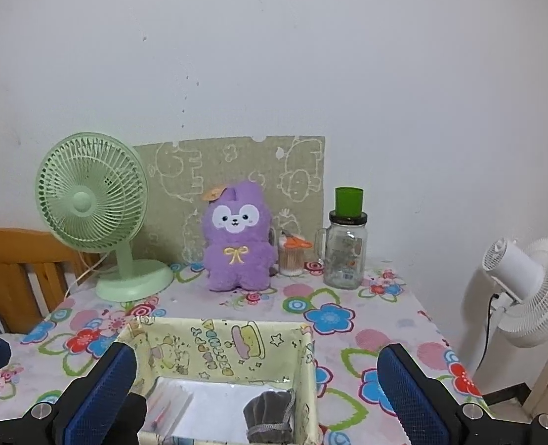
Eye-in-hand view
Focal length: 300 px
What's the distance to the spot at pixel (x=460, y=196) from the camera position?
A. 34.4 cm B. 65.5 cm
B.
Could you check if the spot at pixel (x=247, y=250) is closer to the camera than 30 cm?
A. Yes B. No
B.
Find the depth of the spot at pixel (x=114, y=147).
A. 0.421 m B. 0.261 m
A.
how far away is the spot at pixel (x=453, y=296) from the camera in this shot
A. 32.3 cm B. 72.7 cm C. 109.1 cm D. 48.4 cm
B.
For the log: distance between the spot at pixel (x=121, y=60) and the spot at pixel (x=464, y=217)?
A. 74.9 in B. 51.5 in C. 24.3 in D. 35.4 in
D.
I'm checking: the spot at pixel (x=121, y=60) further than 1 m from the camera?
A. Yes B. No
B.
